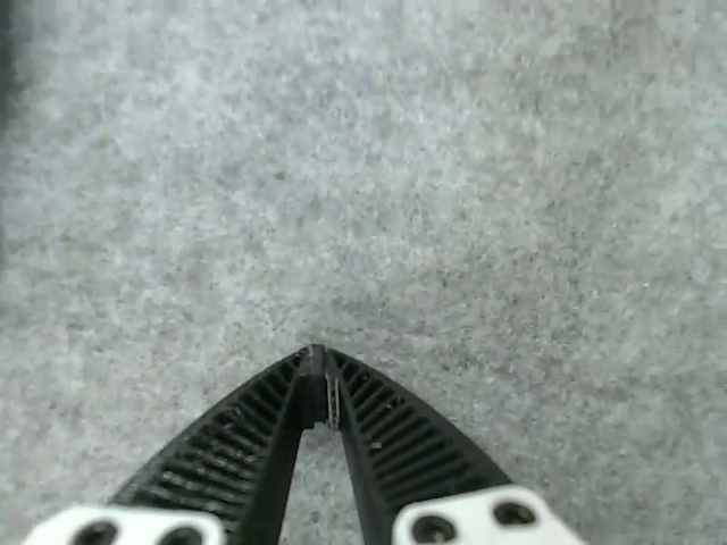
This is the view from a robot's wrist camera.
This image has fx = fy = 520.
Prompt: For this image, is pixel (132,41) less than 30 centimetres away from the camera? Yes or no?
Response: yes

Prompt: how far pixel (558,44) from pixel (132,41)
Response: around 10.0 centimetres

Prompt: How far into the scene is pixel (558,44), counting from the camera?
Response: around 12.4 centimetres

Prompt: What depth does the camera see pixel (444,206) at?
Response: around 12.4 centimetres

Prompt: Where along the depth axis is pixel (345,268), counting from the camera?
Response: around 12.4 centimetres

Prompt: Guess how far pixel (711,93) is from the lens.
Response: around 12.7 centimetres

